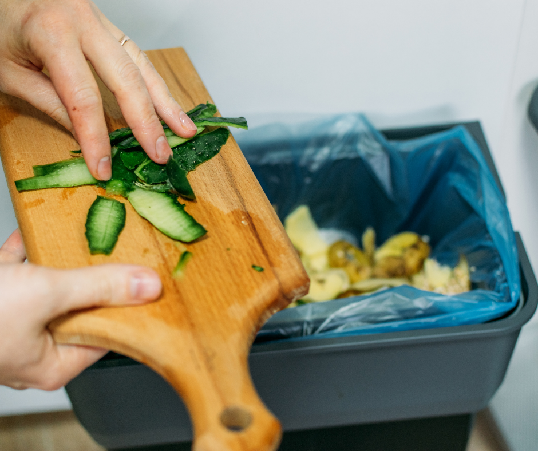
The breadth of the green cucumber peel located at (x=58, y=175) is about 1.8 cm.
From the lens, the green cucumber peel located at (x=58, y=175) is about 52.6 cm away.
